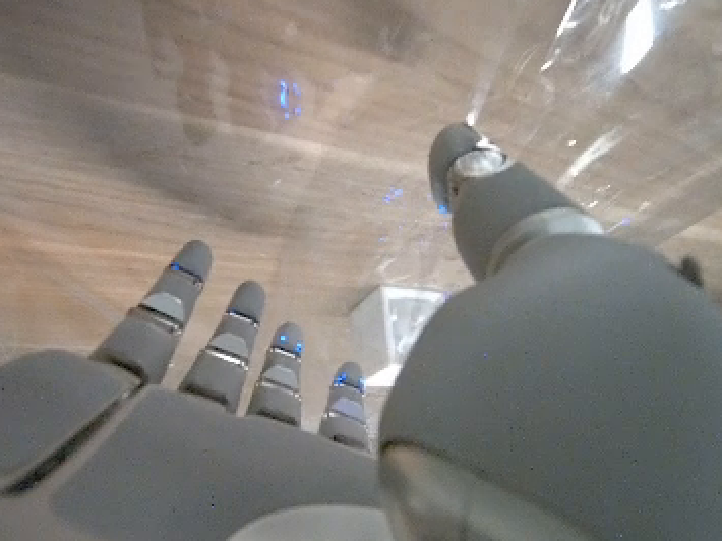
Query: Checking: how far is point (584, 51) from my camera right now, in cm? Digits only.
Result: 17.7
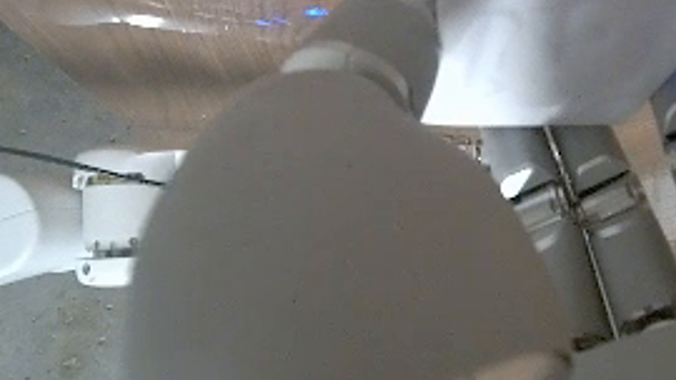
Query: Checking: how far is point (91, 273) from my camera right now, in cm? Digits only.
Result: 41.2
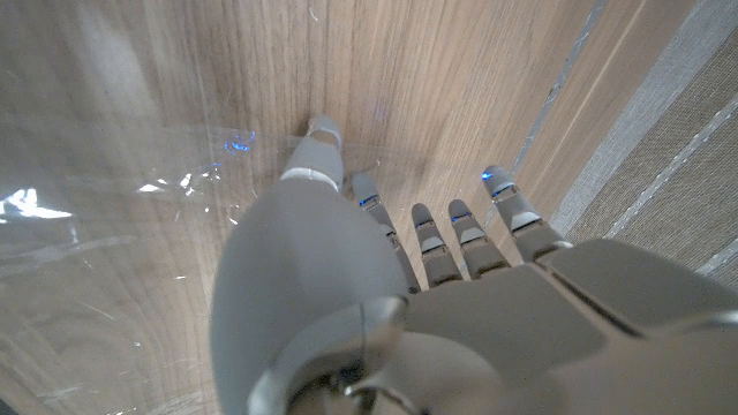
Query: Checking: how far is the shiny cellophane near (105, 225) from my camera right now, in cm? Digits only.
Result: 12.7
